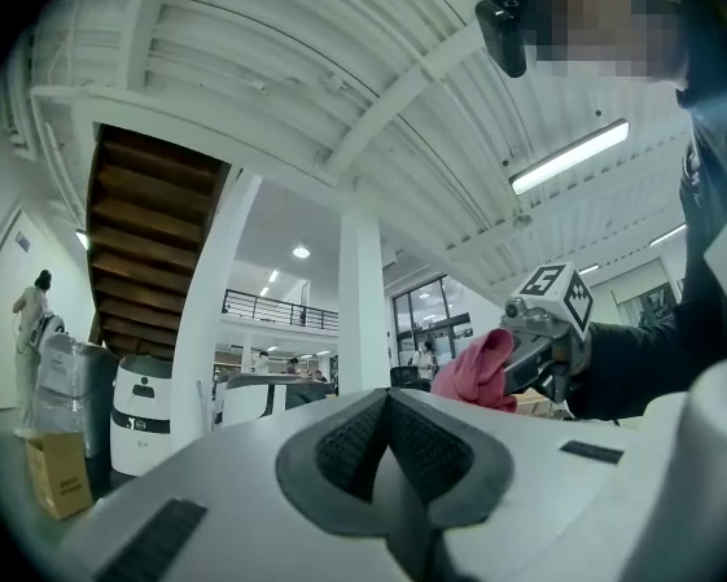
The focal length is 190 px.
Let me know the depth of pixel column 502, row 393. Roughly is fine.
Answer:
15 centimetres.
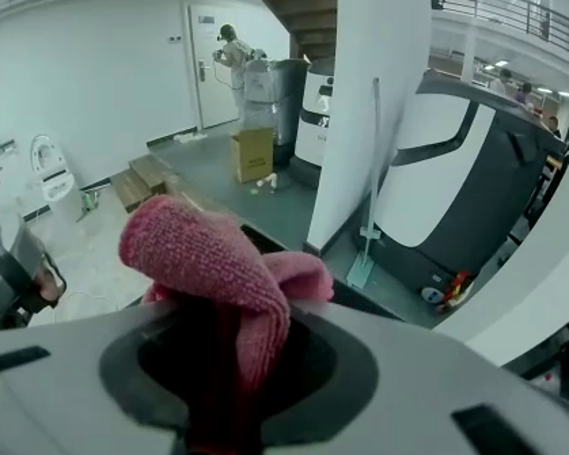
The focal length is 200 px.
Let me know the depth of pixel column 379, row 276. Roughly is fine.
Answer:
129 centimetres.
